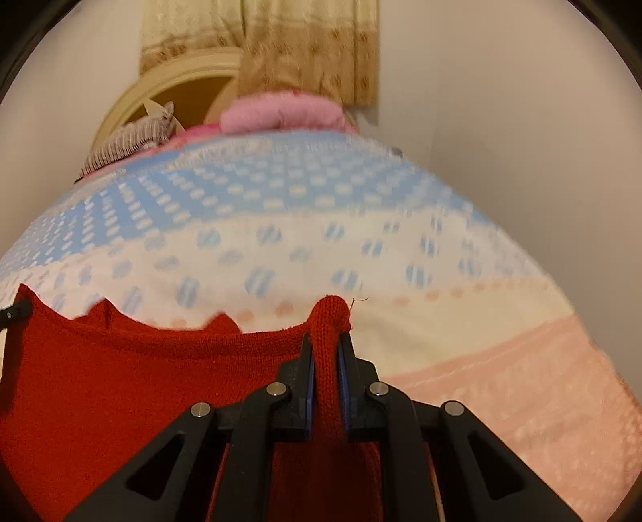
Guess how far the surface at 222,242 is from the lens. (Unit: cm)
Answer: 24.9 centimeters
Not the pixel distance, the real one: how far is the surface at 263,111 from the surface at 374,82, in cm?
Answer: 78.1 centimeters
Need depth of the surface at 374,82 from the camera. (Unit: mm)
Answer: 1093 millimeters
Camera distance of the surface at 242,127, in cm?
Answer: 80.1 centimeters
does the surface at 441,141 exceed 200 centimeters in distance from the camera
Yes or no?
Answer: No
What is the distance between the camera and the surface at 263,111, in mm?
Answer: 797 millimeters
